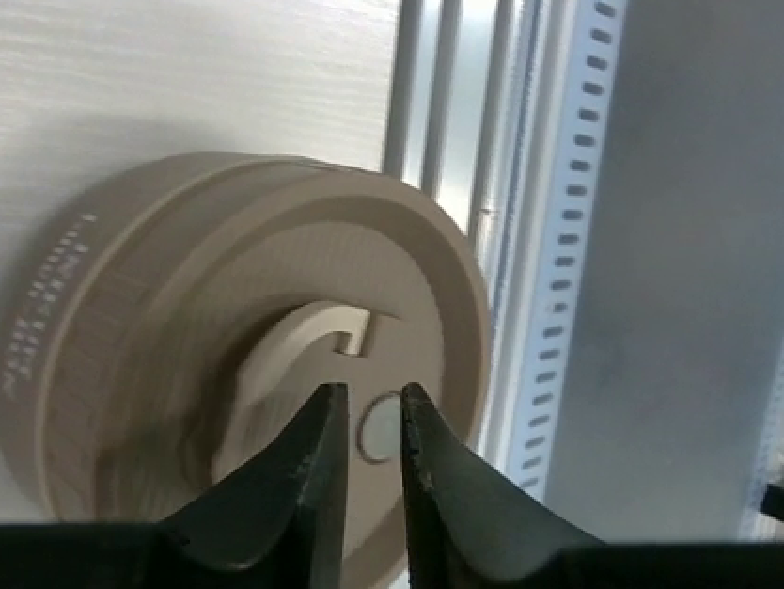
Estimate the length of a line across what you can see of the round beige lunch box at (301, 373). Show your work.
Physical size ≈ 12.2 cm
Edge pixels: (19, 281), (475, 430)
Size in the image = sqrt((475 - 19)^2 + (430 - 281)^2) = 480 px
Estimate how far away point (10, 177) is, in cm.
16.7
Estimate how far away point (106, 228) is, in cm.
15.2
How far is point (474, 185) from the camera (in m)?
0.282
